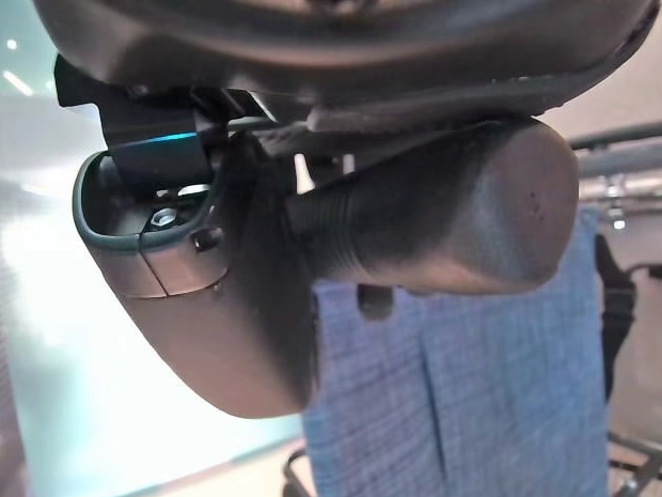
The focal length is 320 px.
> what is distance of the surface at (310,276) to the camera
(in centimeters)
8 cm.
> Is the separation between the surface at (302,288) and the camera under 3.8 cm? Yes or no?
No.
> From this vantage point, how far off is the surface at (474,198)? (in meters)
0.05 m.
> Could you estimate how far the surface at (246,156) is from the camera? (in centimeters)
6 cm.
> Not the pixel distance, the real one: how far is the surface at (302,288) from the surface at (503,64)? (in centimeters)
6 cm.
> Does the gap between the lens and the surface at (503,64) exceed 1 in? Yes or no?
Yes.
